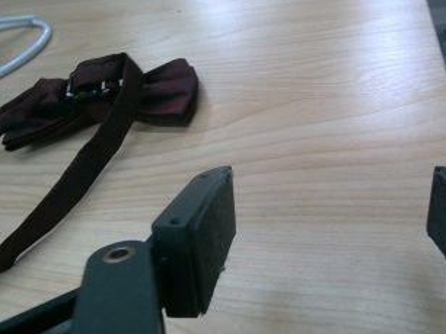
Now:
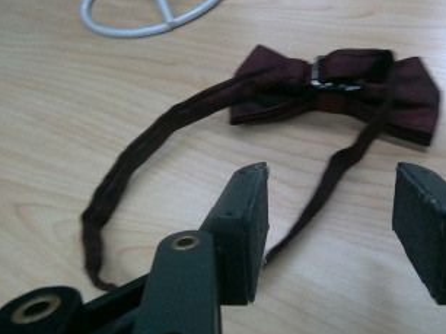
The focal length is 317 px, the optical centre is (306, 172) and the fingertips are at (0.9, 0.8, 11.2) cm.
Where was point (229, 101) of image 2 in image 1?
[3, 129]
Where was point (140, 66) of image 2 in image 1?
out of view
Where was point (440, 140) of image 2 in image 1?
[198, 119]
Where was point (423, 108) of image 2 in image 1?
[179, 96]
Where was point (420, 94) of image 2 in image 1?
[177, 86]
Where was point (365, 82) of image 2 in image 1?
[111, 84]
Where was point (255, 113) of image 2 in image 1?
[27, 134]
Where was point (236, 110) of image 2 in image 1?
[9, 135]
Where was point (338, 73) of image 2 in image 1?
[83, 80]
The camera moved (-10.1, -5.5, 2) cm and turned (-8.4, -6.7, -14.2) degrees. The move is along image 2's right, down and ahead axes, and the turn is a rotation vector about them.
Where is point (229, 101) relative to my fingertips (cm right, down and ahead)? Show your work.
In image 1: (3, 129)
Lens distortion: small
With the camera's turn undone = (3, 129) rotated by (8.4, 6.7, 14.2) degrees = (79, 21)
Parallax in x = 79 − 229 = -150 px
Pixels from centre = 79 − 306 = -227 px
Depth = (focal length × move right − pixels from centre × move ahead) ÷ parallax = (317 × (-10.1) − (-227) × 2) ÷ (-150) = (-3201.7 − (-454)) ÷ (-150) = -2747.7 ÷ (-150) = 18.3 cm
Right of the camera = (x − centre x) × depth ÷ focal length = (229 − 306) × 18.3 ÷ 317 = -4.4 cm
Down from the camera = (y − centre y) × depth ÷ focal length = (101 − 172) × 18.3 ÷ 317 = -4.1 cm
From the fingertips = (right, down, depth) − fingertips = (-4.4, -4.1, 18.3) − (0.9, 0.8, 11.2) = (-5.3, -4.9, 7.1) cm
Between the fingers? no
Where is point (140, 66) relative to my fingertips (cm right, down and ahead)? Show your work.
In image 1: out of view, so can't triangulate
Depth ≈ 22.6 cm
Right of the camera ≈ -11.9 cm
Down from the camera ≈ -7.7 cm
From the fingertips = (right, down, depth) − fingertips = (-11.9, -7.7, 22.6) − (0.9, 0.8, 11.2) = (-12.8, -8.5, 11.4) cm
Between the fingers? no
